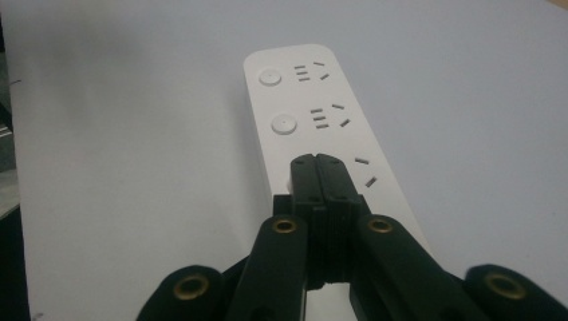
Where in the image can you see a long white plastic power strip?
(322, 127)

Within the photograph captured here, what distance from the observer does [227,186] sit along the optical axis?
0.190 meters

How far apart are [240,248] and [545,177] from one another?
0.210 meters

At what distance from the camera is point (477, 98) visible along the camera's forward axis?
0.238m

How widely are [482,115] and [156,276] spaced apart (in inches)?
10.10

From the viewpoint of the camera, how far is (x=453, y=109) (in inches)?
9.08

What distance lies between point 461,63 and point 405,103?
0.081 m

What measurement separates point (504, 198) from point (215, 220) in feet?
0.610

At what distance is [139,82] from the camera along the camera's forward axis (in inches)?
9.56

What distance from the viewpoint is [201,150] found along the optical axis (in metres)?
0.206

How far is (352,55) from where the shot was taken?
26.6 centimetres

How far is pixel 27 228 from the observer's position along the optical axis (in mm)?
172

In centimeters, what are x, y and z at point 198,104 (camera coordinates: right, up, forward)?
(-6.7, 4.4, 23.0)

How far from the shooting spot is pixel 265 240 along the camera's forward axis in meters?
0.065

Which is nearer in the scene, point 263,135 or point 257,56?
point 263,135

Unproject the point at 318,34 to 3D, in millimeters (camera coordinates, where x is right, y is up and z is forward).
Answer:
(34, 123, 283)

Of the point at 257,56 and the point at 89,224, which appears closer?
the point at 89,224

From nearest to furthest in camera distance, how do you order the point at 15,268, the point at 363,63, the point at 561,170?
the point at 15,268
the point at 561,170
the point at 363,63
